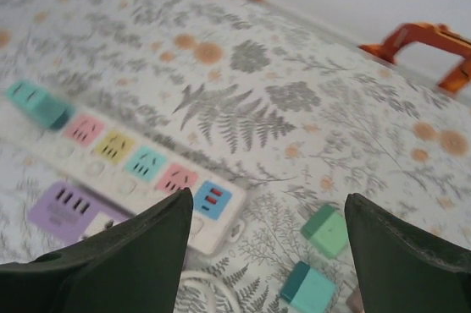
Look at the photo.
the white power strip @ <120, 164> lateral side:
Left
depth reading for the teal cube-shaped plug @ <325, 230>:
14 inches
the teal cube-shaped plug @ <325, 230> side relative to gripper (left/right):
Right
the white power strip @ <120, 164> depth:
14 inches
